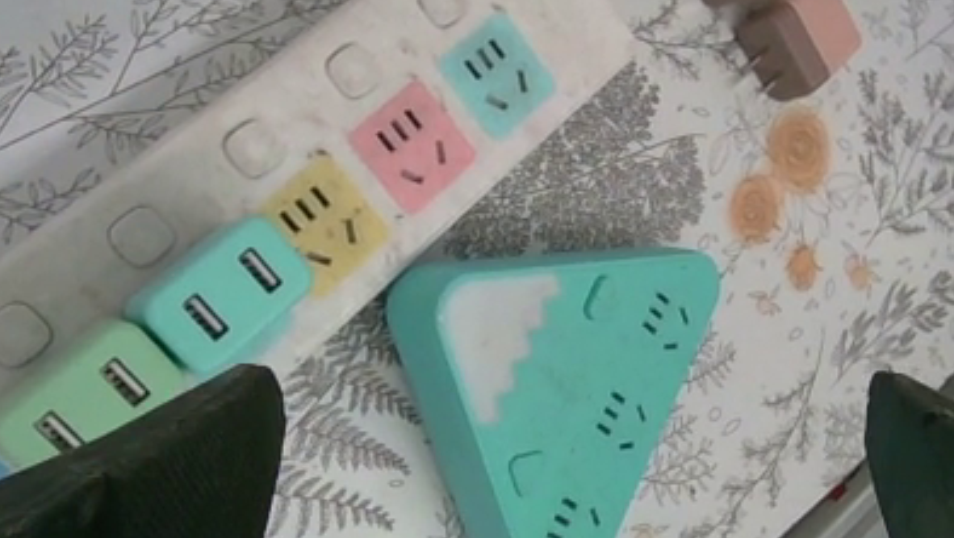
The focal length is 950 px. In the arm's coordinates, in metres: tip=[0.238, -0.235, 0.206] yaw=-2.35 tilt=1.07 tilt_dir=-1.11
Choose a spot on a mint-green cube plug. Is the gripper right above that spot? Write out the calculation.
Mint-green cube plug: at (100, 388)
Going straight down, the gripper lands at: (274, 380)
Error right in the picture ≈ -0.059 m
Error up in the picture ≈ -0.002 m
Picture right, in the arm's axes = (cos(yaw), sin(yaw)) = (cos(-2.35), sin(-2.35)) = (-0.703, -0.711)
Picture up, in the arm's axes = (-sin(yaw), cos(yaw)) = (0.711, -0.703)
Move = error right × picture right + error up × picture up = -0.059 × (-0.703, -0.711) + (-0.002) × (0.711, -0.703) = (0.040, 0.043) m
Goal = tip + move = (0.238, -0.235) + (0.040, 0.043) = (0.278, -0.192) m
Length of the move = √(0.040² + 0.043²) = 0.059 m
Lined up (within 0.02 m)? 0.059 ≥ 0.02, so no
